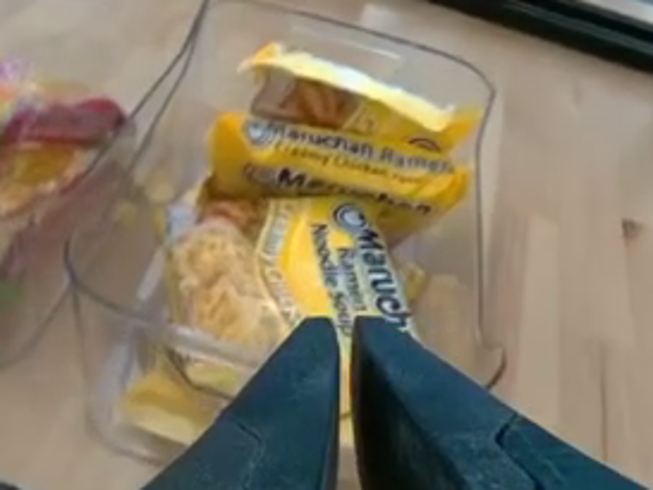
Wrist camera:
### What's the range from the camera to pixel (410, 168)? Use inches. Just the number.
15.1

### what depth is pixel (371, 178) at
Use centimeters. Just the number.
37.8

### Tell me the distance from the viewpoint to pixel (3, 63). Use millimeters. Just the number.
409

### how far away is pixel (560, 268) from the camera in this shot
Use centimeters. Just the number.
50.6

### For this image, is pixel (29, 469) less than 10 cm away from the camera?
No

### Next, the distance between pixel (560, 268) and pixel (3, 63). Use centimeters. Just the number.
35.8

